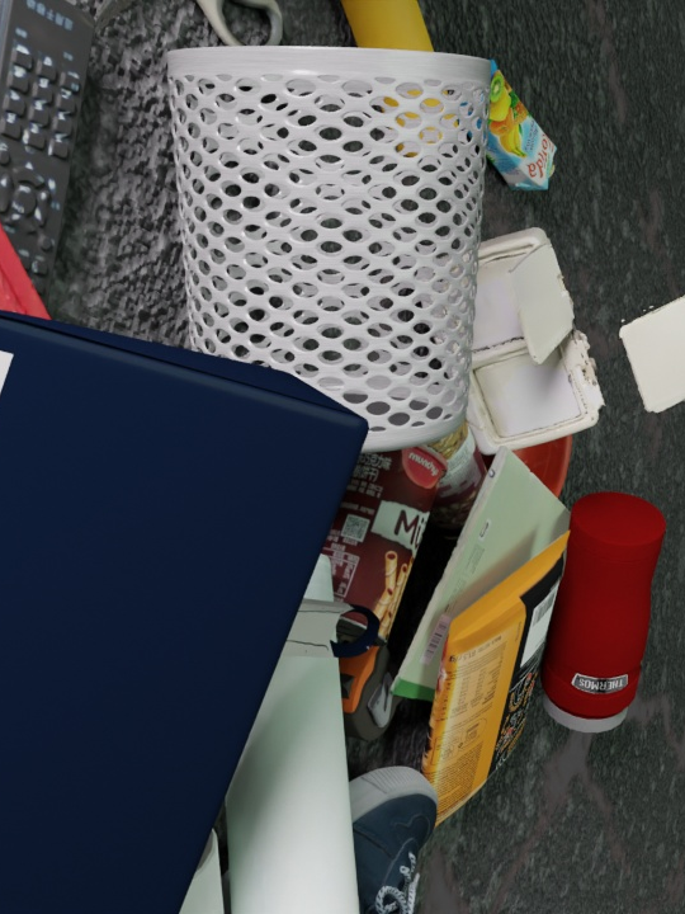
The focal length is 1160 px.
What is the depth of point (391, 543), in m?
0.684
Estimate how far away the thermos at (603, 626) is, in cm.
98.7
